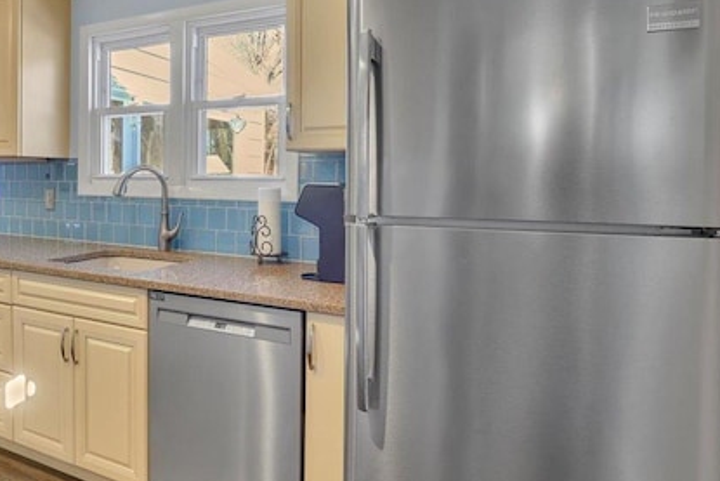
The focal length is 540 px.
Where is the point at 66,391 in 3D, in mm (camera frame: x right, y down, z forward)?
(-1190, 612, 2122)

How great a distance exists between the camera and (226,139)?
265cm

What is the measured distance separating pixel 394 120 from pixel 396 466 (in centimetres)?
83

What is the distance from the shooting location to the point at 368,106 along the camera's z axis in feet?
4.26

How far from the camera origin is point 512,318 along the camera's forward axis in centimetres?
125

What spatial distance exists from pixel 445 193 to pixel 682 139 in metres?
0.46

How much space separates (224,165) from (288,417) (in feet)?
4.53

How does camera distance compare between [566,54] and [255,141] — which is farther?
[255,141]

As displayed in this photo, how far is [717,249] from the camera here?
1.17m

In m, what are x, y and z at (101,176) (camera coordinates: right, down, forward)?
(-1.46, -0.36, 2.89)

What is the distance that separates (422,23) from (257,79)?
1467 millimetres

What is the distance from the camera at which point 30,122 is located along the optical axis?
106 inches

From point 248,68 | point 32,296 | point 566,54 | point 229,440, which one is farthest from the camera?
point 248,68

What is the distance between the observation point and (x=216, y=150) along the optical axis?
2.67 m

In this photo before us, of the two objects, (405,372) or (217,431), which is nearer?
(405,372)

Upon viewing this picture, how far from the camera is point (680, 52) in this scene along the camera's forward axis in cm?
114

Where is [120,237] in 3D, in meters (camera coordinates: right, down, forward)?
(-1.32, -0.02, 2.85)

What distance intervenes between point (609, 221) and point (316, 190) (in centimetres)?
106

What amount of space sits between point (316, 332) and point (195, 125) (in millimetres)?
1478

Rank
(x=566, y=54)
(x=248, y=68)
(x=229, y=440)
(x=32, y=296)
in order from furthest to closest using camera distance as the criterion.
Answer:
(x=248, y=68) → (x=32, y=296) → (x=229, y=440) → (x=566, y=54)

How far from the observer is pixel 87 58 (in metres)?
2.88

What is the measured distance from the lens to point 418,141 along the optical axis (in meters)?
1.29

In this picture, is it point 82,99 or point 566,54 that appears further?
point 82,99
